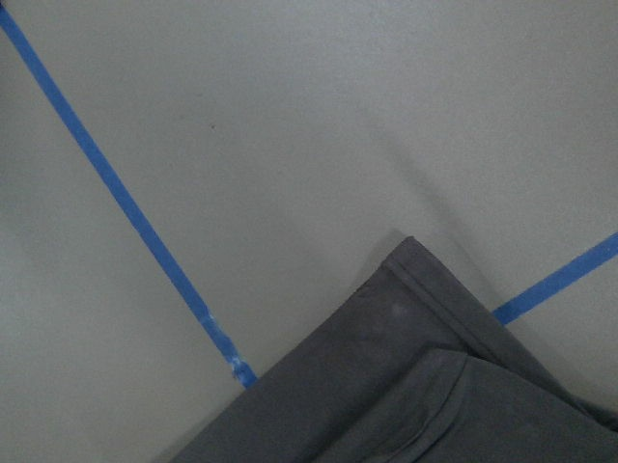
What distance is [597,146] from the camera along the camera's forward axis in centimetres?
23.3

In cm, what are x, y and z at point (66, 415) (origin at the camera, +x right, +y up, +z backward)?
(-15.9, -12.1, -29.0)

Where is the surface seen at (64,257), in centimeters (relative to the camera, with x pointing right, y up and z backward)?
(-15.9, -1.8, -28.9)

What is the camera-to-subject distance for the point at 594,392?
235mm

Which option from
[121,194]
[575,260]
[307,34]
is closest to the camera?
[575,260]

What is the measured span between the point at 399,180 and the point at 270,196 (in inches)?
2.96

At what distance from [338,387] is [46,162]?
23.3 cm

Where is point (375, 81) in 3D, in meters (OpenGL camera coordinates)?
(0.037, 0.084, -0.253)

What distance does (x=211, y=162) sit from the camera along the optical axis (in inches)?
10.67

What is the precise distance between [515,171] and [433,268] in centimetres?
6.8

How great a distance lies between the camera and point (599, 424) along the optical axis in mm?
234

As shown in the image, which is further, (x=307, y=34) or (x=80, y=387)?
(x=80, y=387)

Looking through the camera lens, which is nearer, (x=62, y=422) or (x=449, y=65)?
(x=449, y=65)

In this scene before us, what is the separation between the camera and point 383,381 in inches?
9.96

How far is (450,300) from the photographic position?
0.246 meters

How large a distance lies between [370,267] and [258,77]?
130 millimetres

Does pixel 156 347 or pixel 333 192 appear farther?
pixel 156 347

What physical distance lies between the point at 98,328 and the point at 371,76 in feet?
0.753

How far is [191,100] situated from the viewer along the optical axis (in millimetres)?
273

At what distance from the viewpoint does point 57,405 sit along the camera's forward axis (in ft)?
0.955

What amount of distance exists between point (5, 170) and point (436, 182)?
0.277m

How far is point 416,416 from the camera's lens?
250mm

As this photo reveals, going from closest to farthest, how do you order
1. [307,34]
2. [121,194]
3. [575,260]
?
[575,260], [307,34], [121,194]
